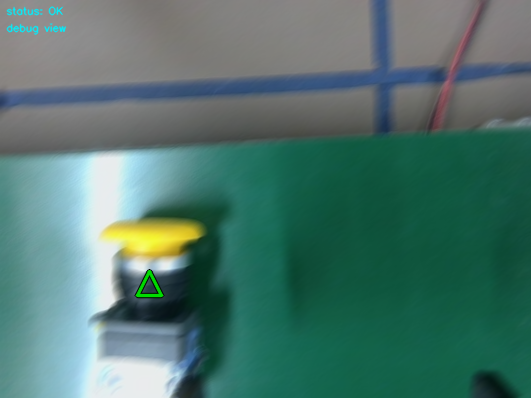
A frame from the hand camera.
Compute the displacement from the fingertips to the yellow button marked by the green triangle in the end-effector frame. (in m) left: 0.075, up: 0.032, forward: 0.022
